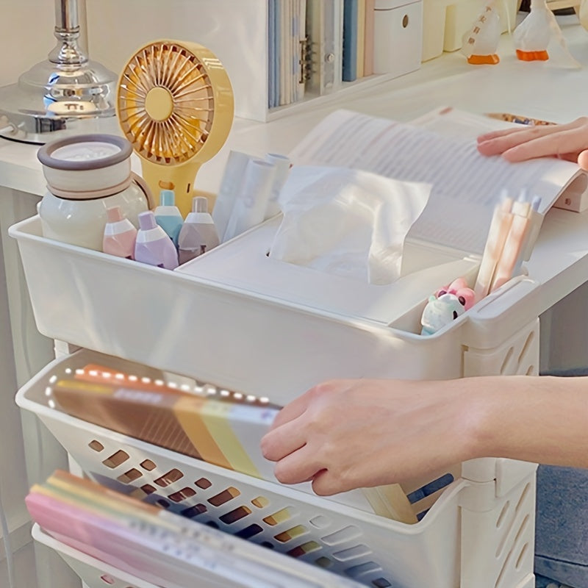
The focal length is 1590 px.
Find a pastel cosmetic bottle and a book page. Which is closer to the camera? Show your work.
Pastel cosmetic bottle: pixel (197, 231), depth ≈ 132.2 cm
Book page: pixel (435, 167), depth ≈ 147.5 cm
Depths: 132.2 < 147.5
Closer: pastel cosmetic bottle
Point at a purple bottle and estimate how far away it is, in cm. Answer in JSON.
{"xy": [154, 243], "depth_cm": 128.1}
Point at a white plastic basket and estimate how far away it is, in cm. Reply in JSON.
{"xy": [259, 320], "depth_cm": 124.2}
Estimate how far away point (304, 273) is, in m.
1.280
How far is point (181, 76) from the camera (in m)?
1.359
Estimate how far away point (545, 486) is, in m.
1.495
